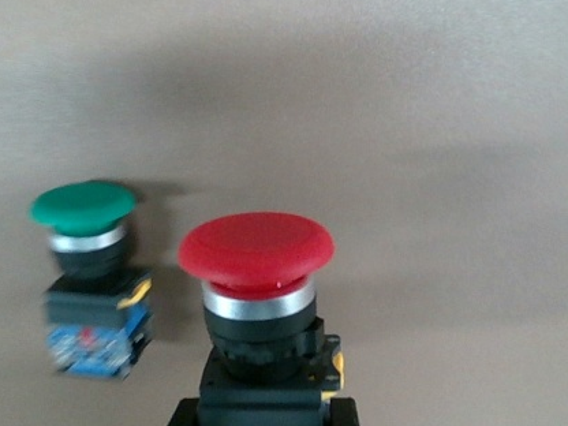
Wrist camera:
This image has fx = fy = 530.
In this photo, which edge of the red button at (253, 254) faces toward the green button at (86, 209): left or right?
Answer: Left.
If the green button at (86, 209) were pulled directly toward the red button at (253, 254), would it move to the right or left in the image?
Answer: Right.
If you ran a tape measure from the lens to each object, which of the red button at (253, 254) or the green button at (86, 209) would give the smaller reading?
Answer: The red button.
